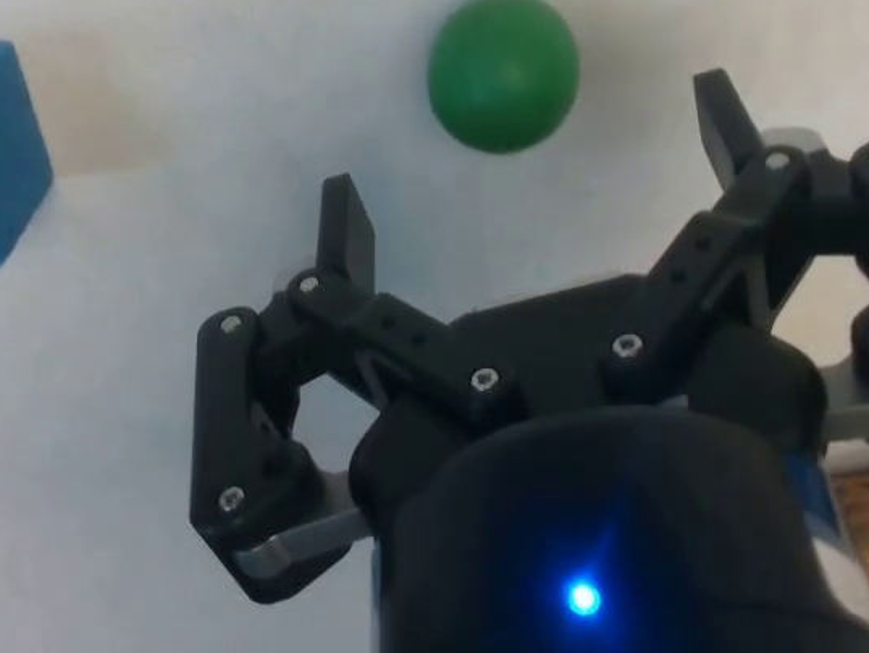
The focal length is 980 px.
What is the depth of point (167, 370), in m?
0.388
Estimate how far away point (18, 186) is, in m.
0.302
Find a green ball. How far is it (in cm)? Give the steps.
Position in the image: (506, 54)
Edges: (428, 71), (579, 71)
Apparent span = 579 - 428 = 151 px
True span ~ 4.0 cm
Distance = focal length * true span / apparent span = 980 * 4.0 / 151 = 26.0 cm
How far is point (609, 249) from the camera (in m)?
0.341
